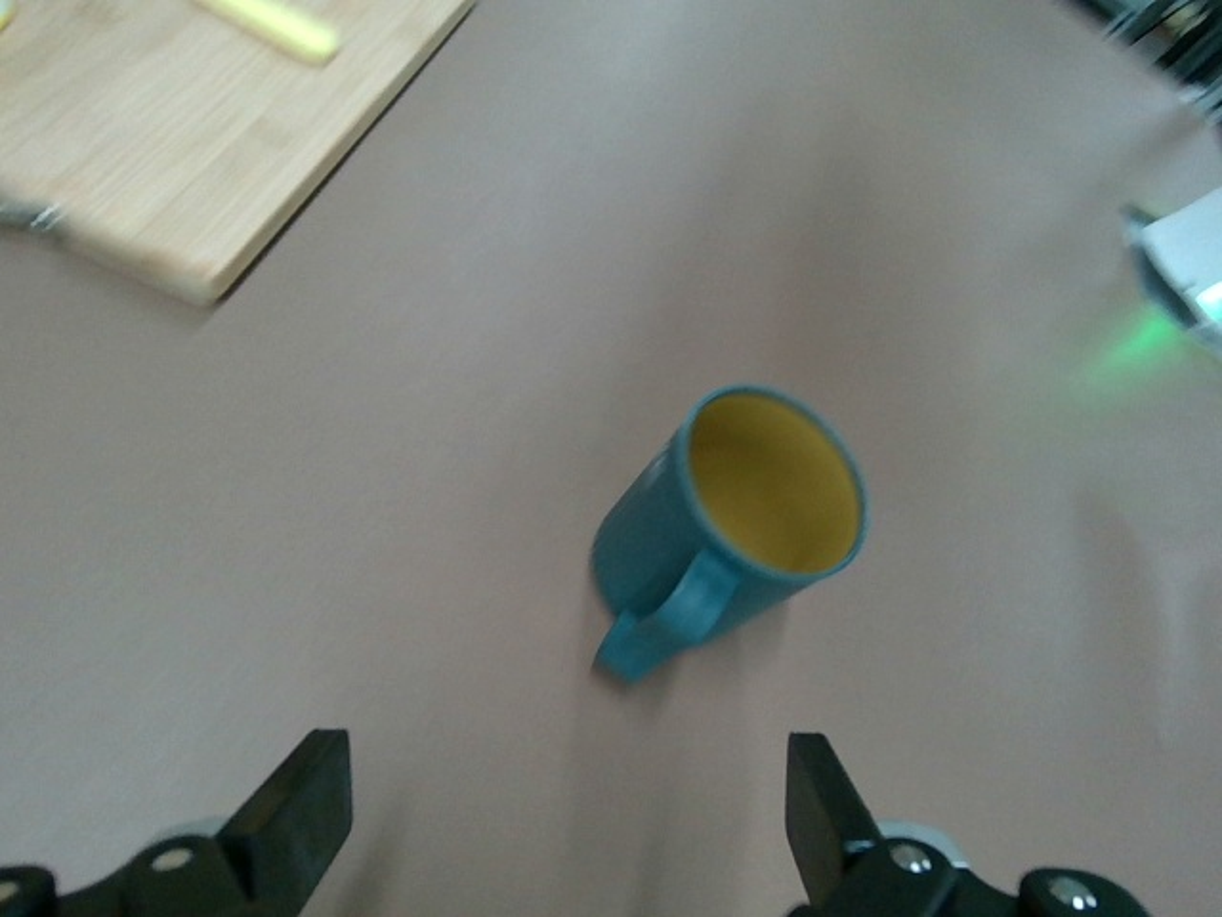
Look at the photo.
Question: Give your best guess for how wide the cup is. (in inches) Roughly is fine.
Answer: 3

Question: Which has the lower depth value, the handle located at (x=638, y=644) or the cutting board?
Answer: handle

Question: Estimate, in the real 3D scene, the distance from the cup located at (x=745, y=514) to the cutting board located at (x=176, y=138). (in inches) Roughly is fine.
Answer: 12

